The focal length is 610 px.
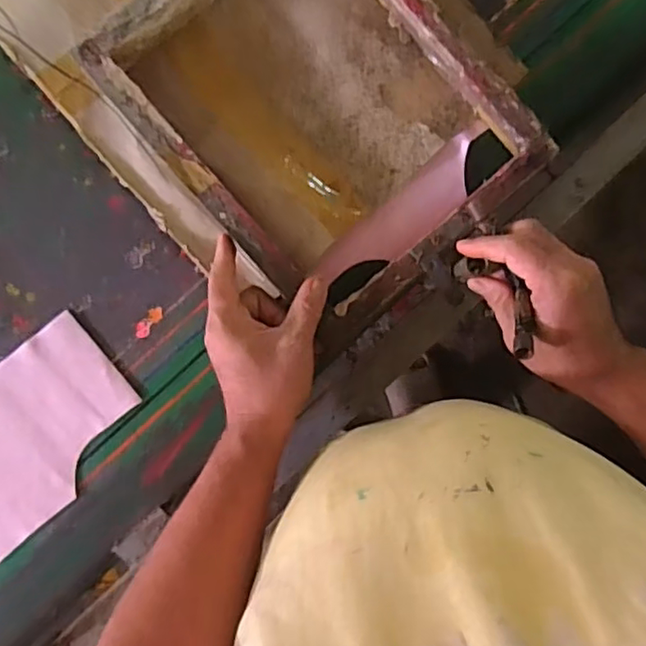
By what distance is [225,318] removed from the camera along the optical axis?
489 mm

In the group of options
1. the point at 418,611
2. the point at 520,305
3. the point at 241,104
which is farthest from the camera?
the point at 241,104

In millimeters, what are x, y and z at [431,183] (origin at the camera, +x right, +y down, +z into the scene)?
(105, -127, 572)

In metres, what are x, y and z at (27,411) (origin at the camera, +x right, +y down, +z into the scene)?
(-0.261, 0.083, 0.566)

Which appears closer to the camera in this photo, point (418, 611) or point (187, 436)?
point (418, 611)

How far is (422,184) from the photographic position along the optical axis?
0.571m

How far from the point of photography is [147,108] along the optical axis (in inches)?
21.22

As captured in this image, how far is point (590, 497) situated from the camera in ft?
1.033

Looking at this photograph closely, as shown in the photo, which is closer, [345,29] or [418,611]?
[418,611]

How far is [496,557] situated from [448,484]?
6.4 centimetres

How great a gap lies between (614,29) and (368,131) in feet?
0.855

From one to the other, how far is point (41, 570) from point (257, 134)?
444 mm

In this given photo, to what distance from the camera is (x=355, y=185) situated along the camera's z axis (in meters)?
0.565

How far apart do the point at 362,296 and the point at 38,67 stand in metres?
0.360

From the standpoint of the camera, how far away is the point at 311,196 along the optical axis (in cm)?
56.6

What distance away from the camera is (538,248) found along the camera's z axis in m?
0.451

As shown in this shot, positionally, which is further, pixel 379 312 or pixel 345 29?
pixel 345 29

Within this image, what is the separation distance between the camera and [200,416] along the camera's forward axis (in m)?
0.568

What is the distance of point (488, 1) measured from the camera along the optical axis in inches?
22.90

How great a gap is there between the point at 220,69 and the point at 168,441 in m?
0.340

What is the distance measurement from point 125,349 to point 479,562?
1.283 ft

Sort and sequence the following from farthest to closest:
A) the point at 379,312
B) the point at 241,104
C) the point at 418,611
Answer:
the point at 241,104, the point at 379,312, the point at 418,611

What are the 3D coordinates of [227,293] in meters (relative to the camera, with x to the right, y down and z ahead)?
(-0.074, -0.021, 0.506)
